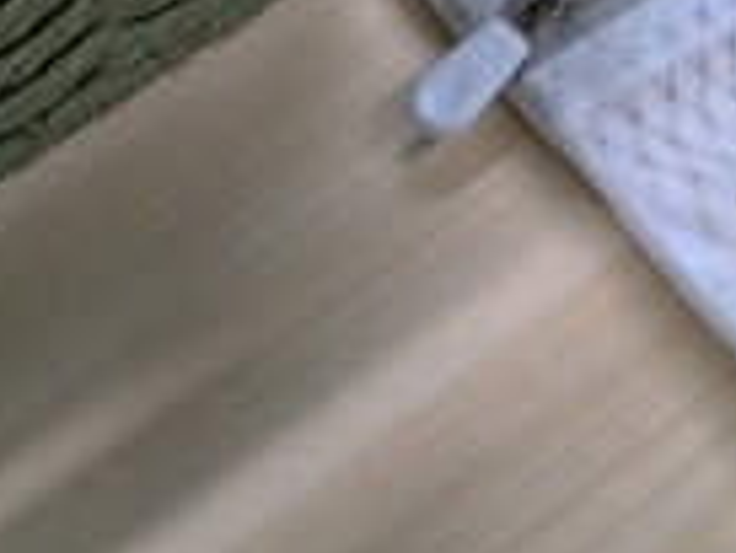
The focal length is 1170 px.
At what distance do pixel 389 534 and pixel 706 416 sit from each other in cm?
4.9

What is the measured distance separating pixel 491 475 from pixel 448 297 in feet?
0.09

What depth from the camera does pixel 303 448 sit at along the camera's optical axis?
6.66 inches

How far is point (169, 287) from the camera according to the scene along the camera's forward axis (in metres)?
0.17

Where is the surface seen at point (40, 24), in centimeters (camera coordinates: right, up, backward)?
(-4.5, 3.5, -15.6)

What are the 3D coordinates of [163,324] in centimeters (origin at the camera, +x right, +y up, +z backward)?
(-3.1, -0.7, -17.4)

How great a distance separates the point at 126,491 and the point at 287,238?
1.73 inches

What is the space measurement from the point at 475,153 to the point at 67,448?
0.251 ft

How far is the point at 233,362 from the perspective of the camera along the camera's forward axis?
0.565ft

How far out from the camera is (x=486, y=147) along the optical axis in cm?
18.5

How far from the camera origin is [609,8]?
19.2 centimetres

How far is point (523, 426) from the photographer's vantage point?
0.17 meters

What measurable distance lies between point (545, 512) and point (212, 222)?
0.07 m

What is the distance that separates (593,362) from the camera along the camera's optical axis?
17.5 centimetres

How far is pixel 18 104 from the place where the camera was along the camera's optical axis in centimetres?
16.5

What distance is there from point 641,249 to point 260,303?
0.06 m

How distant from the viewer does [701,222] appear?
0.589 ft

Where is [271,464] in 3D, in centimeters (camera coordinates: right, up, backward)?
(-1.4, -2.7, -16.8)
